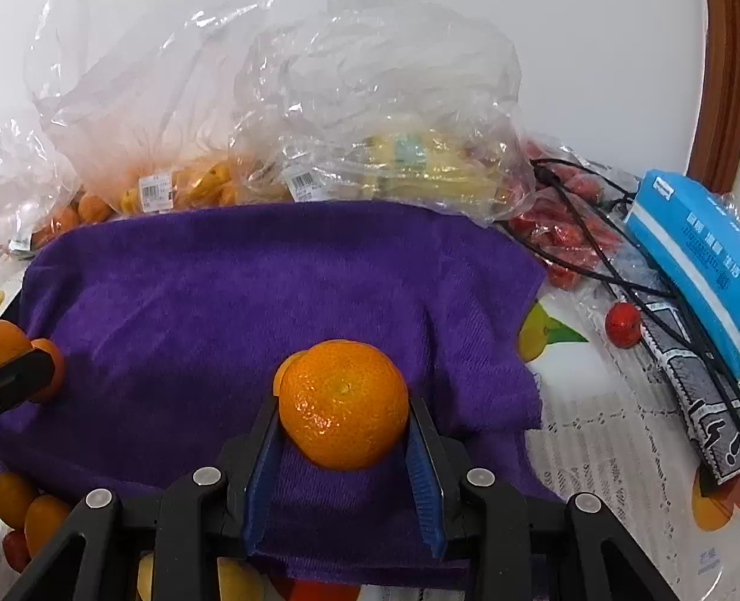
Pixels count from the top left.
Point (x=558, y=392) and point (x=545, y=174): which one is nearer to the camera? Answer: point (x=558, y=392)
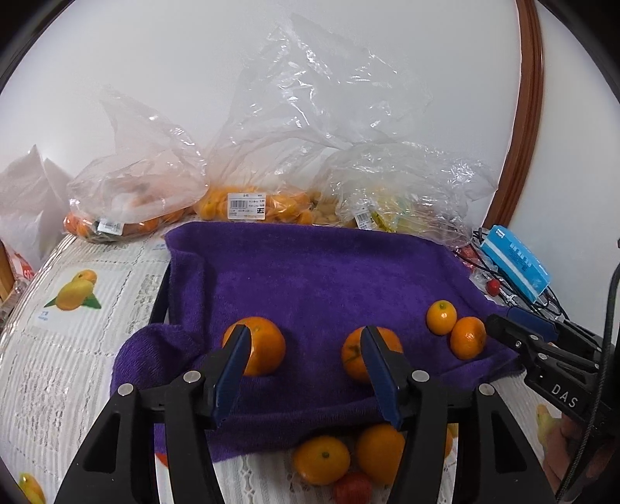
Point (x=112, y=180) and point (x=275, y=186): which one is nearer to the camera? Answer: point (x=112, y=180)
